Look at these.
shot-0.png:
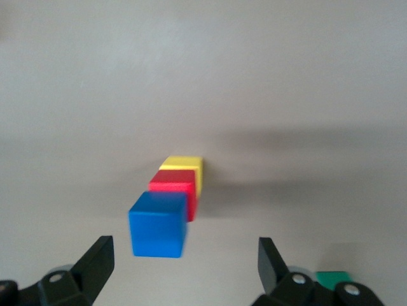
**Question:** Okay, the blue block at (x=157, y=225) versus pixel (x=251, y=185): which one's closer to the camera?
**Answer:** blue block at (x=157, y=225)

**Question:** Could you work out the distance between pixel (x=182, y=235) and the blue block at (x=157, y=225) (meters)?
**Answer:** 0.027

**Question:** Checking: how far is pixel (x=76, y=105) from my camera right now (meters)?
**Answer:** 0.353

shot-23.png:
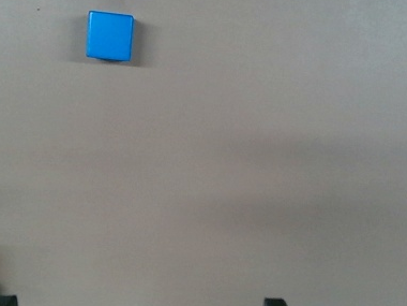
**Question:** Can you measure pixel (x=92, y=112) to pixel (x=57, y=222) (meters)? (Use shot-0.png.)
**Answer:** 0.198

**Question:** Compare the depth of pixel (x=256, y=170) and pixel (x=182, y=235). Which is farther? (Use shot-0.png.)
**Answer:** pixel (x=256, y=170)

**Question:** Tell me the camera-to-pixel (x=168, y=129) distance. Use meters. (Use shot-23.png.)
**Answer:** 0.537

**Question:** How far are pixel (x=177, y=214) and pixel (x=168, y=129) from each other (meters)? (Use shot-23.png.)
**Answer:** 0.119

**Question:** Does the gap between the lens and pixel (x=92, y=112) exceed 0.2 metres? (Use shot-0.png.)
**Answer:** yes

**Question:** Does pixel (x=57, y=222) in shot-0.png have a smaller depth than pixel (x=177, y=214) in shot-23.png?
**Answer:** yes

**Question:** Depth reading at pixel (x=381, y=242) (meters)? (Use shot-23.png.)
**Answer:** 0.620

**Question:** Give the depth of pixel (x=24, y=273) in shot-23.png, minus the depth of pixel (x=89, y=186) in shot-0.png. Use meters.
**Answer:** 0.176

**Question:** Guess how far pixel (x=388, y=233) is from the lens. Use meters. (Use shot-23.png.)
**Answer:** 0.618

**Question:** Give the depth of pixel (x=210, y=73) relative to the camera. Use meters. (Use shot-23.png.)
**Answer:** 0.527

